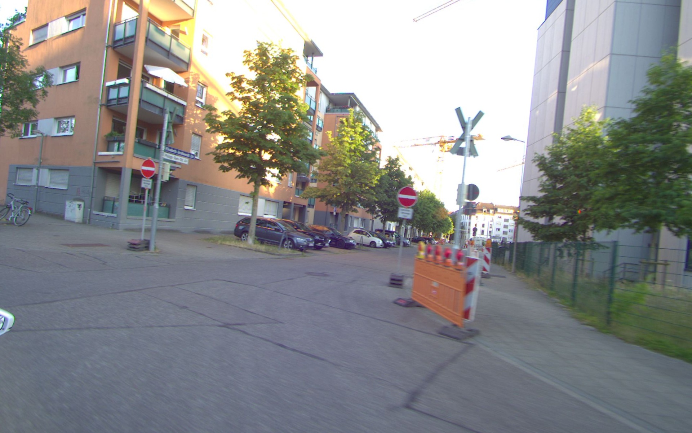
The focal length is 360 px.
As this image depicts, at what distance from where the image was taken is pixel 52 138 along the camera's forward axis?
66.0 ft

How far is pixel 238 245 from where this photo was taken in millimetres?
16310

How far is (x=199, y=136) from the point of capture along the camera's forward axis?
67.0ft

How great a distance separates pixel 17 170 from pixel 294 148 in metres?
18.8

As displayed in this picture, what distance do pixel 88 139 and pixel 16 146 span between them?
29.5ft

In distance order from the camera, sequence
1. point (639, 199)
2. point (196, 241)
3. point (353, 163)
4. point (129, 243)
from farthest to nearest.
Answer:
1. point (353, 163)
2. point (196, 241)
3. point (129, 243)
4. point (639, 199)

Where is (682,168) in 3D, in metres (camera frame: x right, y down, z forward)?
(9.52, -1.58, 10.12)

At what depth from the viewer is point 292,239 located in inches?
720

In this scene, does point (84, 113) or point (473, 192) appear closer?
point (473, 192)

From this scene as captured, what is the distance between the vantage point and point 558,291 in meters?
11.1

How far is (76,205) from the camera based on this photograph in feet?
58.0

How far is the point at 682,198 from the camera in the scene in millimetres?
9730

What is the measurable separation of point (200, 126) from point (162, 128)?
2.02 m

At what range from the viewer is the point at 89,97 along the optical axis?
18.3 m

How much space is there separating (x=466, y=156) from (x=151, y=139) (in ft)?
59.3

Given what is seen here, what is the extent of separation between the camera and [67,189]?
1935 cm

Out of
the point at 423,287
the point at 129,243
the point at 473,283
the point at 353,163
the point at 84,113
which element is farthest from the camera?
the point at 353,163

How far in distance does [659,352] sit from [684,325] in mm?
746

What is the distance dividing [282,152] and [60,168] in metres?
13.6

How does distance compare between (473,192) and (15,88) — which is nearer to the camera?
(473,192)

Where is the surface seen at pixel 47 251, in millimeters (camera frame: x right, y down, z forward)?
(-8473, 678, 10048)

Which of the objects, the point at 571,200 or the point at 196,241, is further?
the point at 571,200

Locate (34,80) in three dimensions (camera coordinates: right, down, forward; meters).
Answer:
(-12.88, -5.78, 14.65)
